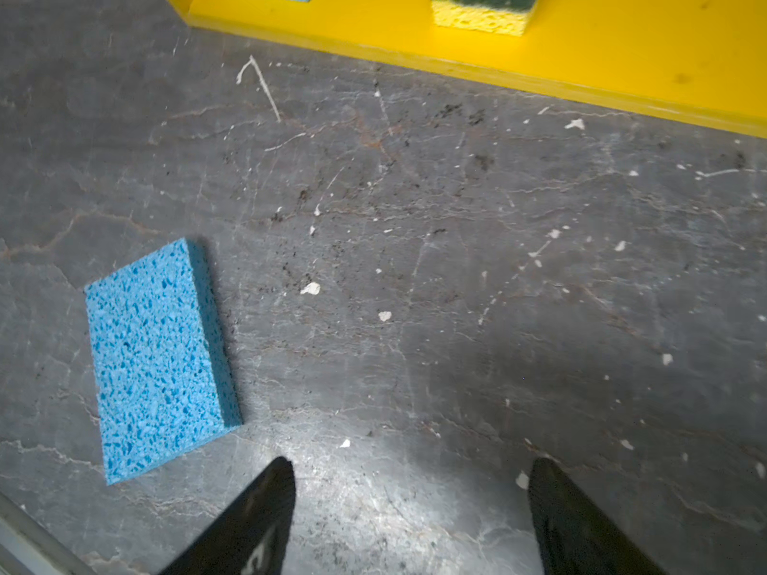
### Which one, the scourer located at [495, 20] or the blue sponge, is not the leftmost of the two?
the scourer

### If a robot asked for the item further right, in the camera's view, chose wrongly, which did it take, the blue sponge or the scourer?
the blue sponge

### If you cropped rows off the bottom of the photo one at a time, which of the scourer or the blue sponge would disappear first?
the blue sponge

### With pixel rows counted downward from the top edge, which has the larger row number, the blue sponge or the scourer?
the blue sponge

